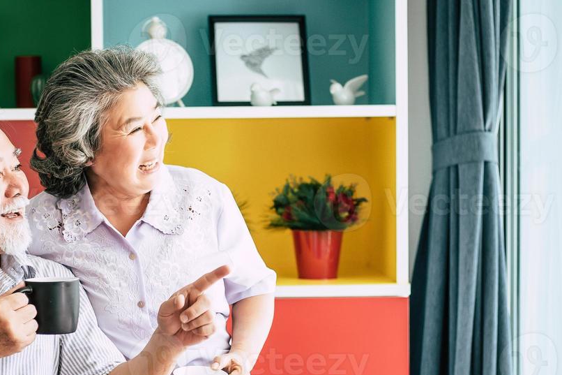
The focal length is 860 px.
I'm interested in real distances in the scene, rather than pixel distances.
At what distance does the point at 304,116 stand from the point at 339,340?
0.60 meters

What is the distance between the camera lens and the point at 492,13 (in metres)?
2.37

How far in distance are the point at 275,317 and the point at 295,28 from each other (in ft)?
2.90

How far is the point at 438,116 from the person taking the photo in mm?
2525

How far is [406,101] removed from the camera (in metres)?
2.36

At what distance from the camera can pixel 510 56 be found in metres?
2.51

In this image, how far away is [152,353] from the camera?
4.82 feet

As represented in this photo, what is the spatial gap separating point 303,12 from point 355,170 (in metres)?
0.51

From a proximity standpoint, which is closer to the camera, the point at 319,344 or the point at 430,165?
the point at 319,344

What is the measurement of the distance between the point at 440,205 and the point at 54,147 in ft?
3.97

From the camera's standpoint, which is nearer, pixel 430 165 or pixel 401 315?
pixel 401 315

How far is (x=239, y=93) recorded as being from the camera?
2519 millimetres

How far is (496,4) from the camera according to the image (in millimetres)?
2384

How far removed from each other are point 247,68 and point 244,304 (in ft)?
2.99

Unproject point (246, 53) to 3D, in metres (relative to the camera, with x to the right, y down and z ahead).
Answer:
(-0.10, -0.40, 2.56)

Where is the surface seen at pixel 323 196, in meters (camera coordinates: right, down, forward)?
(0.12, 0.03, 2.36)

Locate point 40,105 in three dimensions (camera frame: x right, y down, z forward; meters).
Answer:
(-0.51, -0.18, 1.79)

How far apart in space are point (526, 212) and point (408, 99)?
1.67ft

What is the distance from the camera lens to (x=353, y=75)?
2692 millimetres

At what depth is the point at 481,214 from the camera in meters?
2.40
